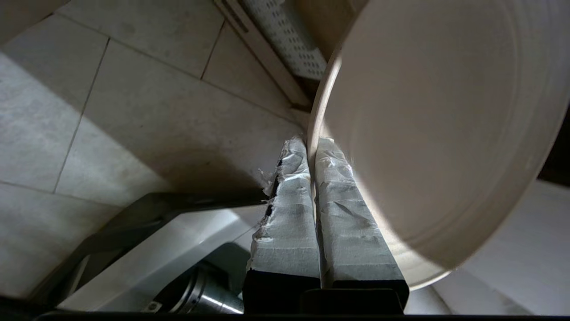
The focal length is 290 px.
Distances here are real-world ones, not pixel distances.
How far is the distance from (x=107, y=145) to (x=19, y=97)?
0.512ft

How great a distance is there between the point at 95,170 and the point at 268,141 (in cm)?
39.1

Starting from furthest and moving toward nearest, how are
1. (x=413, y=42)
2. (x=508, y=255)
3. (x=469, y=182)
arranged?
1. (x=508, y=255)
2. (x=469, y=182)
3. (x=413, y=42)

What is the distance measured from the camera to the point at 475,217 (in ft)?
0.673

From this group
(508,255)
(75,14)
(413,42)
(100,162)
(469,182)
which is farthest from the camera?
(100,162)

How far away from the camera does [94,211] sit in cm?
62.2

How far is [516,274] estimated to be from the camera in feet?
1.411

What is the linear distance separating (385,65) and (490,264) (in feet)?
1.546

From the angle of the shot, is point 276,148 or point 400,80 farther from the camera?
point 276,148

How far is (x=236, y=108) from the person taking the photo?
0.690 metres

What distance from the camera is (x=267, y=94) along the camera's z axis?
0.714 meters

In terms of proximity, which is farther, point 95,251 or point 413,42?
point 95,251

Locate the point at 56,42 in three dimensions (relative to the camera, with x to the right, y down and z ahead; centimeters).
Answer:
(-40.7, -22.1, 51.3)

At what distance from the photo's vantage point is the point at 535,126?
0.629 ft

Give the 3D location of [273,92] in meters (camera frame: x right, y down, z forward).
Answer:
(-0.027, -0.180, 0.720)

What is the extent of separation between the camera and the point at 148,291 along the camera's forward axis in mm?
461

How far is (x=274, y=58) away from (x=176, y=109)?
240 mm

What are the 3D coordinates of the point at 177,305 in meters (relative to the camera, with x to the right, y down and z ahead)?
(-0.197, 0.259, 0.533)

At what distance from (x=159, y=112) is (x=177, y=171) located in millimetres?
141

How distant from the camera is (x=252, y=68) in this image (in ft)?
2.231

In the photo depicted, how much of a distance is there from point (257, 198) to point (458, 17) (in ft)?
1.353

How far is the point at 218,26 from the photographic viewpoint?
2.043ft

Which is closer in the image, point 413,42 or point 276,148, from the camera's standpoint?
point 413,42
